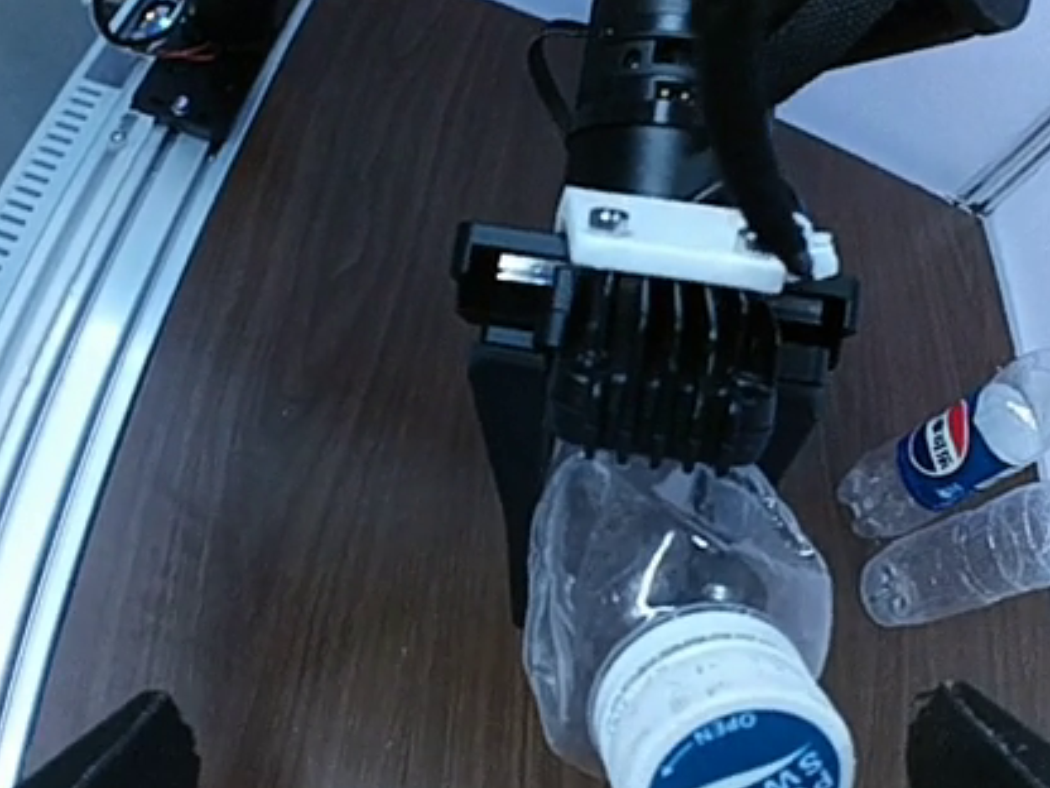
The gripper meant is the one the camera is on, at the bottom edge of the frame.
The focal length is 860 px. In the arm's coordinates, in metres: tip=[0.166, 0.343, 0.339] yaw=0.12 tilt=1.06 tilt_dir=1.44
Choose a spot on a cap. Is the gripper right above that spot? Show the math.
Cap: pixel (723, 774)
Going straight down, the gripper lands at: (266, 779)
Gap right in the image ≈ 0.017 m
Gap up in the image ≈ -0.004 m
Image right, in the arm's axes = (cos(yaw), sin(yaw)) = (cos(0.12), sin(0.12)) = (0.993, 0.120)
Image up, in the arm's axes = (-sin(yaw), cos(yaw)) = (-0.120, 0.993)
Move = gap right × image right + gap up × image up = 0.017 × (0.993, 0.120) + (-0.004) × (-0.120, 0.993) = (0.017, -0.002) m
Goal = tip + move = (0.166, 0.343) + (0.017, -0.002) = (0.183, 0.341) m
Distance to move = √(0.017² + (-0.002)²) = 0.017 m
Lined up (within 0.02 m)? 0.017 < 0.02, so yes
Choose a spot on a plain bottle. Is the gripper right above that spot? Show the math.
Plain bottle: pixel (998, 551)
Going straight down, the gripper lands at: (266, 779)
Gap right in the image ≈ 0.371 m
Gap up in the image ≈ 0.111 m
Image right, in the arm's axes = (cos(yaw), sin(yaw)) = (cos(0.12), sin(0.12)) = (0.993, 0.120)
Image up, in the arm's axes = (-sin(yaw), cos(yaw)) = (-0.120, 0.993)
Move = gap right × image right + gap up × image up = 0.371 × (0.993, 0.120) + 0.111 × (-0.120, 0.993) = (0.355, 0.155) m
Goal = tip + move = (0.166, 0.343) + (0.355, 0.155) = (0.521, 0.498) m
Distance to move = √(0.355² + 0.155²) = 0.387 m
Lined up (within 0.02 m)? 0.387 ≥ 0.02, so no
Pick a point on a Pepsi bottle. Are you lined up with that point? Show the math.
Pepsi bottle: pixel (978, 438)
Going straight down, the gripper lands at: (266, 779)
Gap right in the image ≈ 0.357 m
Gap up in the image ≈ 0.177 m
Image right, in the arm's axes = (cos(yaw), sin(yaw)) = (cos(0.12), sin(0.12)) = (0.993, 0.120)
Image up, in the arm's axes = (-sin(yaw), cos(yaw)) = (-0.120, 0.993)
Move = gap right × image right + gap up × image up = 0.357 × (0.993, 0.120) + 0.177 × (-0.120, 0.993) = (0.333, 0.219) m
Goal = tip + move = (0.166, 0.343) + (0.333, 0.219) = (0.499, 0.562) m
Distance to move = √(0.333² + 0.219²) = 0.399 m
Lined up (within 0.02 m)? 0.399 ≥ 0.02, so no
